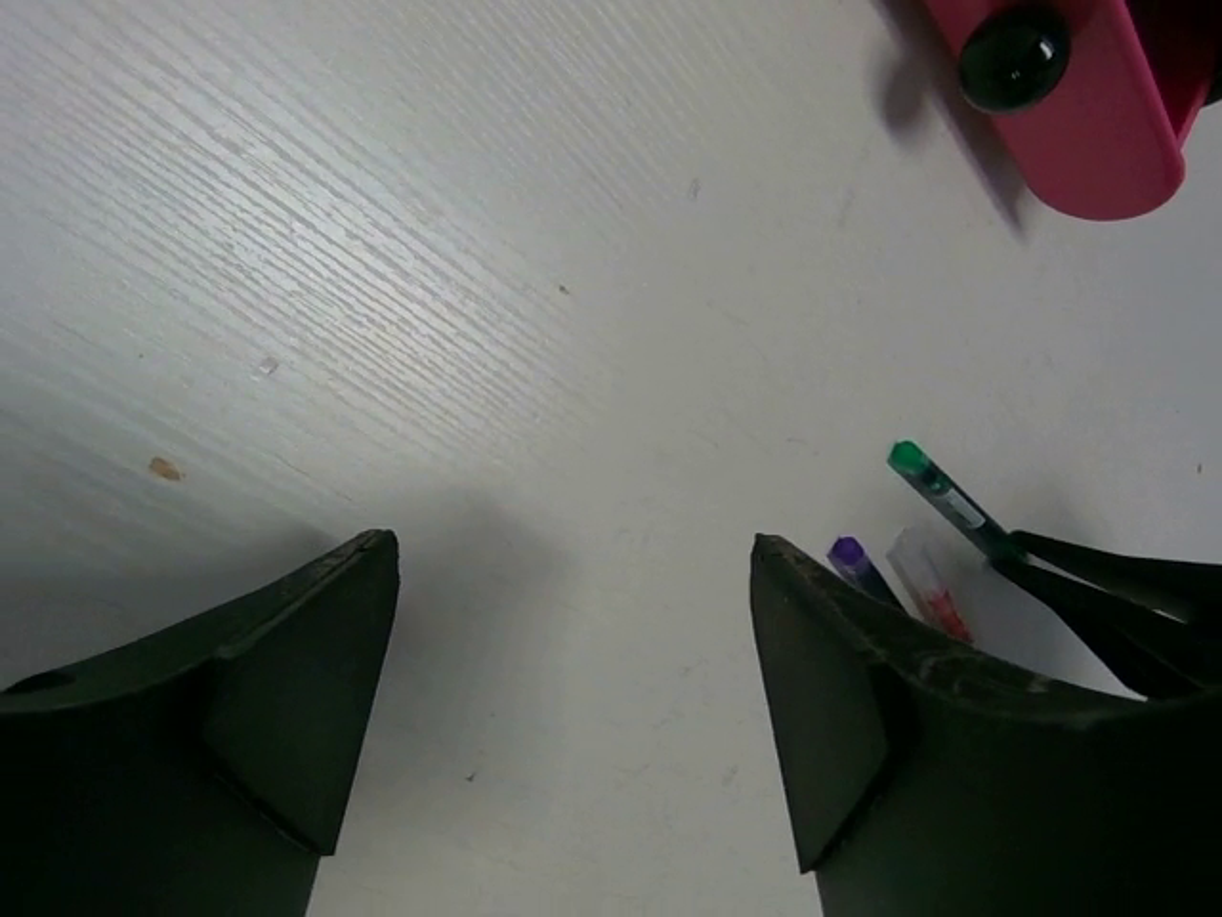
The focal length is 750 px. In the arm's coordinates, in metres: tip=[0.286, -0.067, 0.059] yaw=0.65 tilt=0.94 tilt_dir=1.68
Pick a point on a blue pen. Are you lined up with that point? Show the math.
Blue pen: at (850, 562)
Where the gripper would land if it went straight down: (465, 512)
Error right in the image: about 0.144 m
Error up in the image: about -0.032 m
Image right, in the arm's axes = (cos(yaw), sin(yaw)) = (cos(0.65), sin(0.65)) = (0.796, 0.605)
Image up, in the arm's axes = (-sin(yaw), cos(yaw)) = (-0.605, 0.796)
Move = error right * image right + error up * image up = 0.144 * (0.796, 0.605) + (-0.032) * (-0.605, 0.796) = (0.134, 0.062) m
Goal = tip + move = (0.286, -0.067) + (0.134, 0.062) = (0.420, -0.005) m
Distance to move = sqrt(0.134^2 + 0.062^2) = 0.148 m
Lined up (within 0.02 m)? 0.148 >= 0.02, so no
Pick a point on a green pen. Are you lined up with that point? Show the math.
Green pen: at (909, 463)
Where the gripper would land if it went straight down: (465, 512)
Error right in the image: about 0.176 m
Error up in the image: about 0.002 m
Image right, in the arm's axes = (cos(yaw), sin(yaw)) = (cos(0.65), sin(0.65)) = (0.796, 0.605)
Image up, in the arm's axes = (-sin(yaw), cos(yaw)) = (-0.605, 0.796)
Move = error right * image right + error up * image up = 0.176 * (0.796, 0.605) + 0.002 * (-0.605, 0.796) = (0.139, 0.108) m
Goal = tip + move = (0.286, -0.067) + (0.139, 0.108) = (0.425, 0.041) m
Distance to move = sqrt(0.139^2 + 0.108^2) = 0.176 m
Lined up (within 0.02 m)? 0.176 >= 0.02, so no
